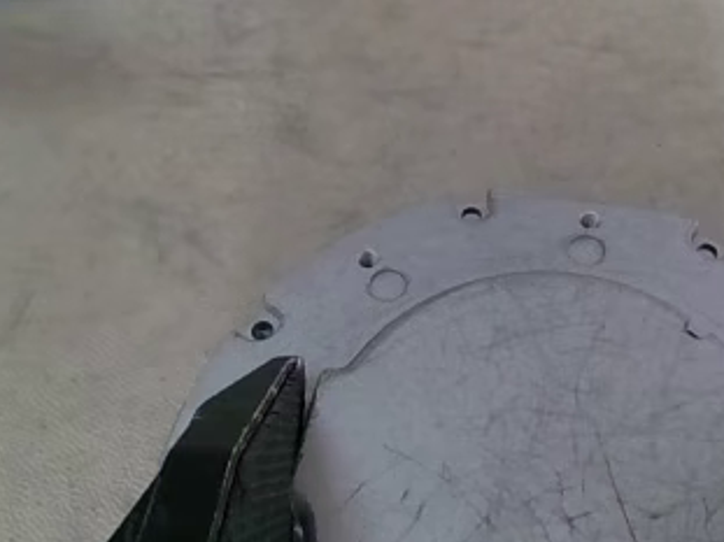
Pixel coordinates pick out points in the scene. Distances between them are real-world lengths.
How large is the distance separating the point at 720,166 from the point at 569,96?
0.029m

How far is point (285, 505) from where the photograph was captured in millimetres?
97

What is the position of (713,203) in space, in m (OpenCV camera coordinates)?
(0.057, -0.011, 0.143)

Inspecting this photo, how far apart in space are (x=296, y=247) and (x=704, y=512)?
0.245 ft

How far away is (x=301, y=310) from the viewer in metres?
0.115

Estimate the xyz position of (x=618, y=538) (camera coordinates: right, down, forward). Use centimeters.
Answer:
(2.6, 2.8, 9.3)

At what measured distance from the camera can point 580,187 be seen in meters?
0.147

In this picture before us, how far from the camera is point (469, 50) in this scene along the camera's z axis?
0.543 ft

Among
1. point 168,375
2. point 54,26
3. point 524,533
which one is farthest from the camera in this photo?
point 54,26

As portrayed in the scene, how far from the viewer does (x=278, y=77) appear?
0.541 ft

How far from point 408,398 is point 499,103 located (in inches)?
2.82

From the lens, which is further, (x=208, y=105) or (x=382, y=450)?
(x=208, y=105)

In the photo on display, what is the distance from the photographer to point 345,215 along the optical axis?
14.7 cm

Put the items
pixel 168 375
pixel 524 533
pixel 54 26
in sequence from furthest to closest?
pixel 54 26 → pixel 168 375 → pixel 524 533

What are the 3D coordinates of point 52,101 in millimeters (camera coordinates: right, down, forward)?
(-54, -30, 165)

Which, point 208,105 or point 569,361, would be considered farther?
point 208,105

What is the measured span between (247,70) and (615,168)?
68 millimetres

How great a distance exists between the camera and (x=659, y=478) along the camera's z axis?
96 millimetres

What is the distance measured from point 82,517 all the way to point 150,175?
58 mm

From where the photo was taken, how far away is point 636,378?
10.3 centimetres

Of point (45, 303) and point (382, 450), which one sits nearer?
point (382, 450)

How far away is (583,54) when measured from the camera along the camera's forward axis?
0.533 ft

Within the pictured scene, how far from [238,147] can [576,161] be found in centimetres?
5.7
